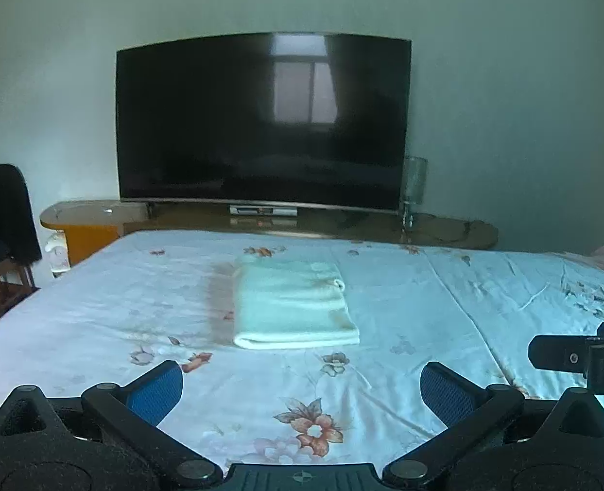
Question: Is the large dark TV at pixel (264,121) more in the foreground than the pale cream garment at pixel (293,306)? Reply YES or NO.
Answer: NO

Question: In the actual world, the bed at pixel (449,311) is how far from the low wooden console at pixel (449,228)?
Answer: 3.1 feet

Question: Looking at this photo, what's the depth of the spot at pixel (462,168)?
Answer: 5.1 feet

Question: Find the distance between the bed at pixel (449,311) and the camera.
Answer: 2.0 feet

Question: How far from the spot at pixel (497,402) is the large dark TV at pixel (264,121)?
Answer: 4.5 feet

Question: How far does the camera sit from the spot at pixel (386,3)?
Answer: 4.4 feet

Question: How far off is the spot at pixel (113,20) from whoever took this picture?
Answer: 4.7 feet

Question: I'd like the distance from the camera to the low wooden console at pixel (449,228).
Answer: 4.8 feet

